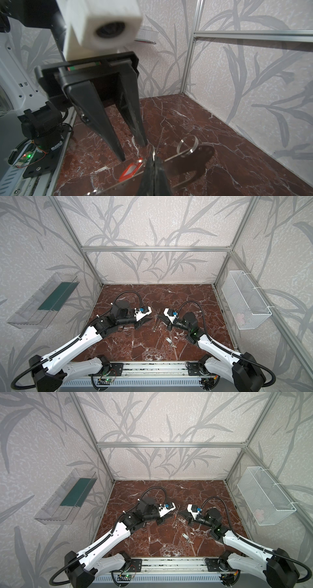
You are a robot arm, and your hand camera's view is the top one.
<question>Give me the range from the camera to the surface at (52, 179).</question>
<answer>30.5 cm</answer>
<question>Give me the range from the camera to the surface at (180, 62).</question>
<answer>81.0 cm</answer>
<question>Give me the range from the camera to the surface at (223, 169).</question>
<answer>36.6 cm</answer>
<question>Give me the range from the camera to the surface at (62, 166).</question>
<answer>33.8 cm</answer>
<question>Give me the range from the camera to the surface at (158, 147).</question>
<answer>41.8 cm</answer>
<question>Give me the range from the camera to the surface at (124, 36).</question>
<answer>7.1 cm</answer>
